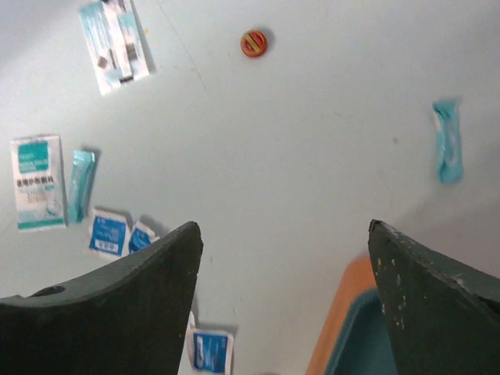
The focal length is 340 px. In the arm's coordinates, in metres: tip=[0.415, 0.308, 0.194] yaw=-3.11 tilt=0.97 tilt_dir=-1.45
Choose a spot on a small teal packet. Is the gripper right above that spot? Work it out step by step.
Small teal packet: at (447, 141)
Spot straight below the gripper: (307, 220)
Error right in the image ≈ 0.129 m
Error up in the image ≈ 0.073 m
Image right, in the arm's axes = (cos(yaw), sin(yaw)) = (cos(-3.11), sin(-3.11)) = (-1.000, -0.032)
Image up, in the arm's axes = (-sin(yaw), cos(yaw)) = (0.032, -1.000)
Move = error right × image right + error up × image up = 0.129 × (-1.000, -0.032) + 0.073 × (0.032, -1.000) = (-0.127, -0.077) m
New position = tip + move = (0.415, 0.308) + (-0.127, -0.077) = (0.288, 0.231) m
Distance to move = √((-0.127)² + (-0.077)²) = 0.149 m
Lined up (within 0.02 m)? 0.149 ≥ 0.02, so no
